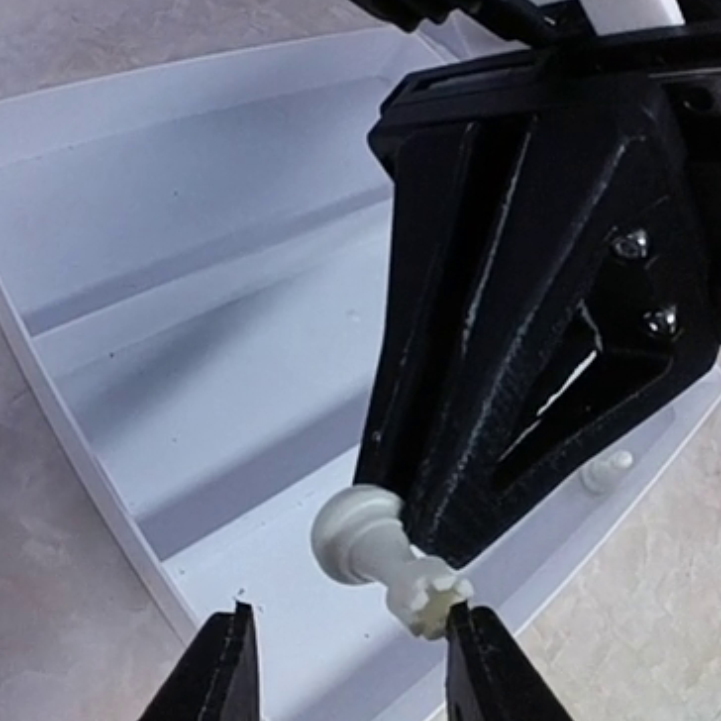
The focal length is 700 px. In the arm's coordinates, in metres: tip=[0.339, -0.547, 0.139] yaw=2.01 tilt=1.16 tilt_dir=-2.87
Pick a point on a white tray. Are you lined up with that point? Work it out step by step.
White tray: pixel (175, 226)
Going straight down, the gripper lands at: (205, 702)
Offset right in the picture ≈ -0.030 m
Offset up in the picture ≈ 0.182 m
Picture right, in the arm's axes = (cos(yaw), sin(yaw)) = (cos(2.01), sin(2.01)) = (-0.425, 0.905)
Picture up, in the arm's axes = (-sin(yaw), cos(yaw)) = (-0.905, -0.425)
Move = offset right * picture right + offset up * picture up = -0.030 * (-0.425, 0.905) + 0.182 * (-0.905, -0.425) = (-0.152, -0.105) m
Goal = tip + move = (0.339, -0.547) + (-0.152, -0.105) = (0.187, -0.652) m
Length of the move = sqrt((-0.152)^2 + (-0.105)^2) = 0.185 m
Lined up (within 0.02 m)? 0.185 >= 0.02, so no
